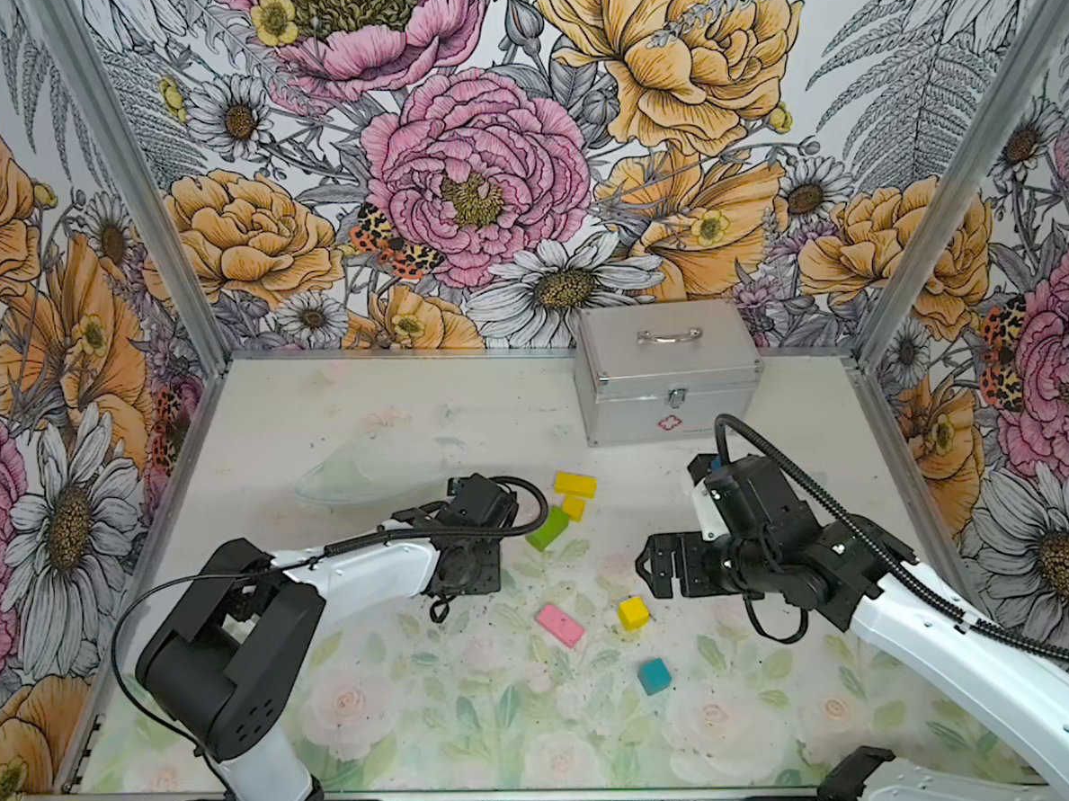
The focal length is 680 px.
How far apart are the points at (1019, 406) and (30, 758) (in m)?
1.310
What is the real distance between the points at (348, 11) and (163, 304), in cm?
54.3
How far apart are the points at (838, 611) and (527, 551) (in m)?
0.506
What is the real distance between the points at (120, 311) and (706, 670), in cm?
94.7
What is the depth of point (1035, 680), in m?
0.453
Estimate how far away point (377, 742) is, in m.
0.826
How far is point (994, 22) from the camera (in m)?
0.858
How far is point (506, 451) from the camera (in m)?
1.101
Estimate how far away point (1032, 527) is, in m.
0.891
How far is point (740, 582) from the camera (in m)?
0.654
